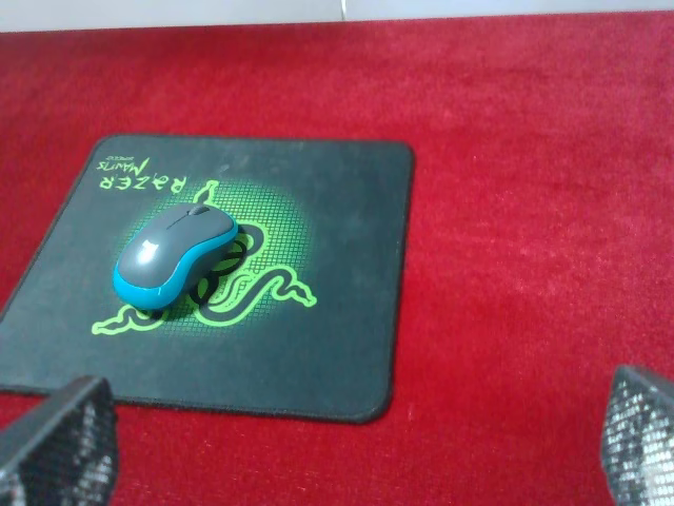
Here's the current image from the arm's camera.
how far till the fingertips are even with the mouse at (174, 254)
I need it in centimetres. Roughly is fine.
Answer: 28 cm along the approach axis.
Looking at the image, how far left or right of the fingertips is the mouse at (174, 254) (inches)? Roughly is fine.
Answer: Roughly 4 in to the left.
